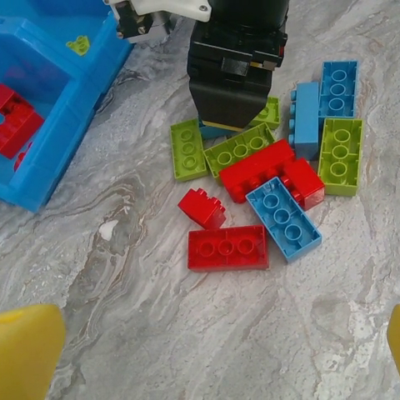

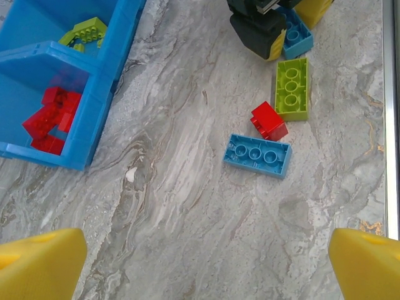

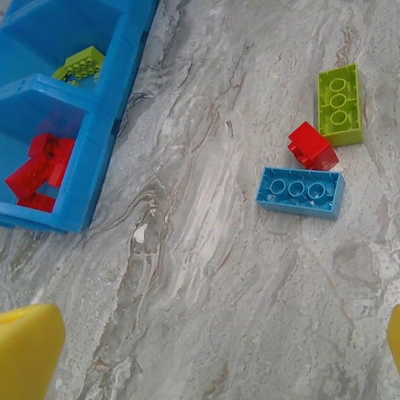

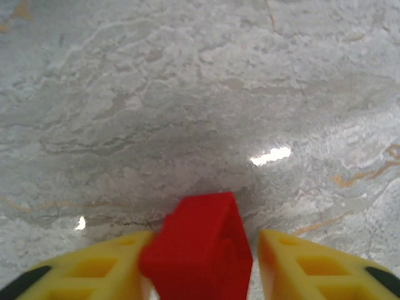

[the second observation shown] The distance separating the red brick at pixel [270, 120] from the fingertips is 17.7 centimeters.
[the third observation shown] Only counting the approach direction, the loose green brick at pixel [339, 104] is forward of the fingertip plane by 21.3 centimeters.
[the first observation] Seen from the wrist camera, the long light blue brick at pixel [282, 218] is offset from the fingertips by 4.9 centimeters right.
